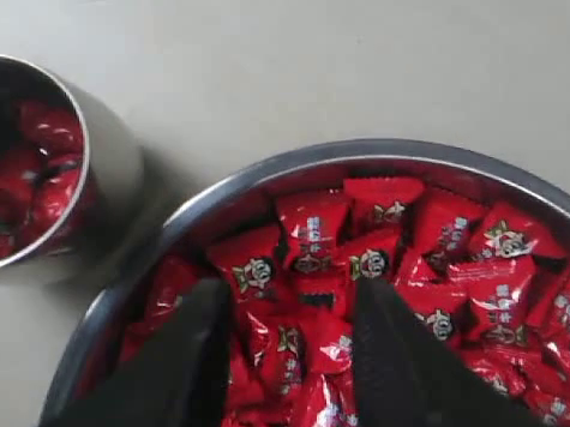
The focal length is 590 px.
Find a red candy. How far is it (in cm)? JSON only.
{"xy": [382, 199], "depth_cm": 21.6}
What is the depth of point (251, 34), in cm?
25.9
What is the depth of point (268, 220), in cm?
23.2
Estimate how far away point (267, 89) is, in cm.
25.5
